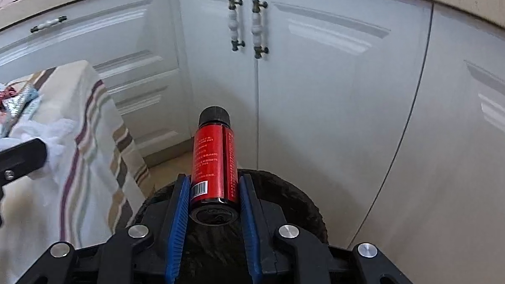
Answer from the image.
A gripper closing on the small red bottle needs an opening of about 22 millimetres.
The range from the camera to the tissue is 269 millimetres.
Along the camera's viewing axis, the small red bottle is 126 millimetres out.
